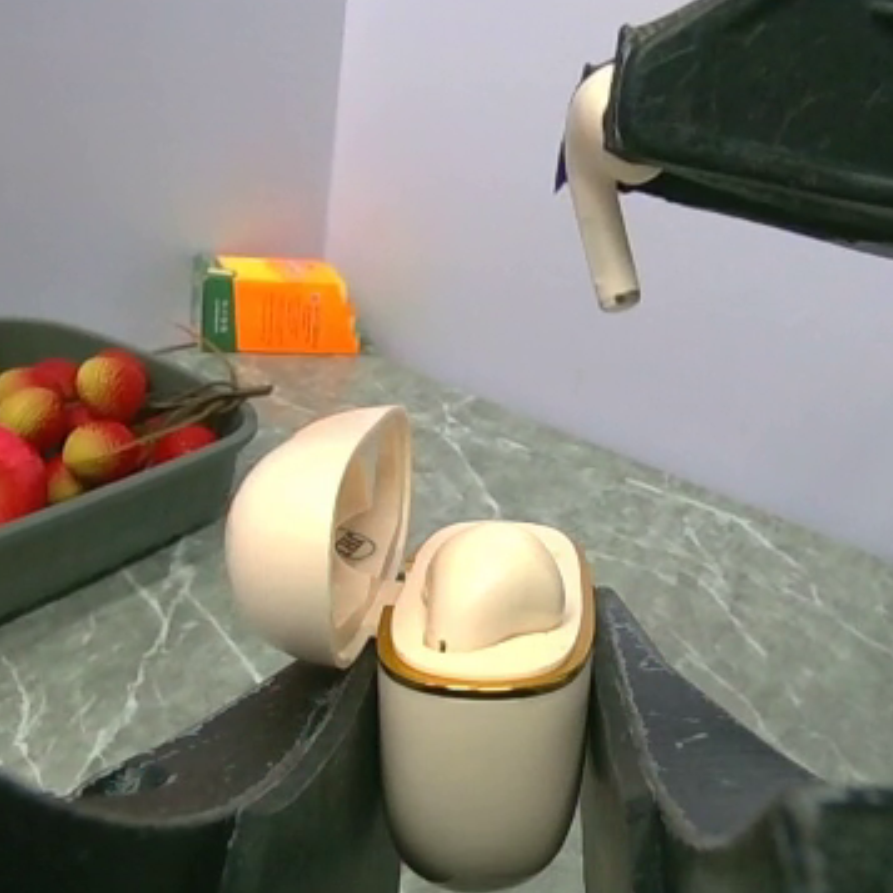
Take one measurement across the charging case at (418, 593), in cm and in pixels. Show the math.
Physical size ≈ 5.0 cm
Opposite edges: (309, 427), (569, 822)
Size in the image = sqrt((569 - 309)^2 + (822 - 427)^2) = 473 px
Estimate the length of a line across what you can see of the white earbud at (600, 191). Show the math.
Physical size ≈ 1.1 cm
Opposite edges: (571, 199), (650, 178)
Size in the image = sqrt((650 - 571)^2 + (199 - 178)^2) = 82 px
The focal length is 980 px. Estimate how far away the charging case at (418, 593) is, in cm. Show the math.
Distance = focal length * physical size / size in the image = 980 * 5.0 / 473 = 10.4 cm
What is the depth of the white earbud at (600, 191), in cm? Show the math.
Distance = focal length * physical size / size in the image = 980 * 1.1 / 82 = 13.1 cm
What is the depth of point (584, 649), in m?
0.102
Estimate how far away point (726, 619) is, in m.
0.607
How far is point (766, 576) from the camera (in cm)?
66.3
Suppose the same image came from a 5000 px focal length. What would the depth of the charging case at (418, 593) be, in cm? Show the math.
Distance = focal length * physical size / size in the image = 5000 * 5.0 / 473 = 52.9 cm
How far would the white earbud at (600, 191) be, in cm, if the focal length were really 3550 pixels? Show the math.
Distance = focal length * physical size / size in the image = 3550 * 1.1 / 82 = 47.6 cm
